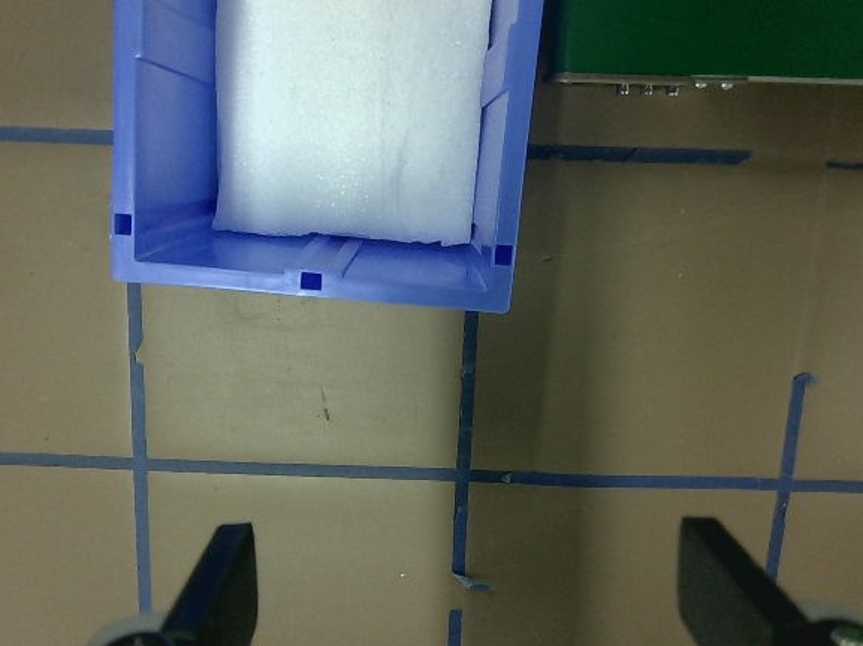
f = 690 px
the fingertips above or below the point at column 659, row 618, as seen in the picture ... above
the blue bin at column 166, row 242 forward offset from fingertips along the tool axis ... 232 mm
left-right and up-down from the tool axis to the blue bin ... 148 mm to the left, then 58 mm up
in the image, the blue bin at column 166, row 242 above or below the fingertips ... above
